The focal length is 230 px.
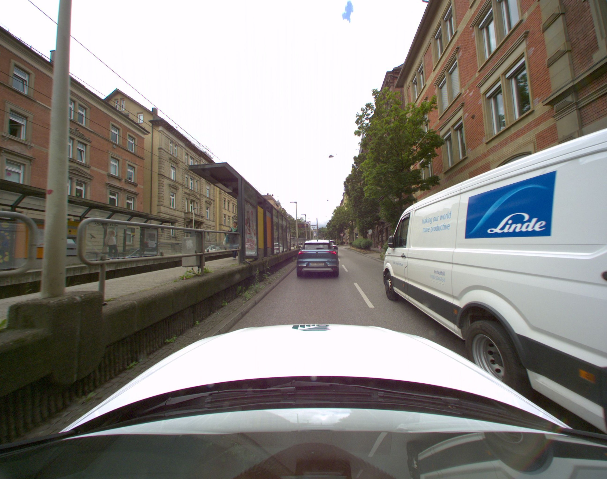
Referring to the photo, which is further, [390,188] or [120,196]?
[120,196]

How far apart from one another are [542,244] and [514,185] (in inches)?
24.3

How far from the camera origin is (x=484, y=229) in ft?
7.91

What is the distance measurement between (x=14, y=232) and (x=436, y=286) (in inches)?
563

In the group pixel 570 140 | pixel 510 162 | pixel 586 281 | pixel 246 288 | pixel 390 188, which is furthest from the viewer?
pixel 390 188

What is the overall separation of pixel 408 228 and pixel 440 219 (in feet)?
4.02

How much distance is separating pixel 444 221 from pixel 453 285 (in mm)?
907

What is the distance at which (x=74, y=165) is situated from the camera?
2.23 metres

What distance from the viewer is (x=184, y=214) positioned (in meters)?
34.5

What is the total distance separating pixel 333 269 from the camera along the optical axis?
869cm

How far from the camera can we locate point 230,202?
51.3 m

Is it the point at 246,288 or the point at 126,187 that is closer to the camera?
the point at 246,288

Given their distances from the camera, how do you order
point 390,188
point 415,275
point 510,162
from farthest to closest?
1. point 390,188
2. point 415,275
3. point 510,162

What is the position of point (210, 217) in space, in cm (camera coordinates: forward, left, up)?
(4184, 1797, 382)

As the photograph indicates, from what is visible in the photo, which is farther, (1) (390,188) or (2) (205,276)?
(1) (390,188)

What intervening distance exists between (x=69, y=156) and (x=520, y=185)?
13.5 feet

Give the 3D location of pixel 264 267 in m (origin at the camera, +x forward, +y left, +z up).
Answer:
(7.83, 1.50, -1.02)

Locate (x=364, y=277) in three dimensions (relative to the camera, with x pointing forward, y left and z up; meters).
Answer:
(9.23, -2.29, -1.58)

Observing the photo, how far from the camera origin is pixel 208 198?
4152 cm

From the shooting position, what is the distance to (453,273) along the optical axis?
2883 mm

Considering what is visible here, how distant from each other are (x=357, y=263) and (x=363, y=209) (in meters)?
11.8

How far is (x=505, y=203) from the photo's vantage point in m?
2.17

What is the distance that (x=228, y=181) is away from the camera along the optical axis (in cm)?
822
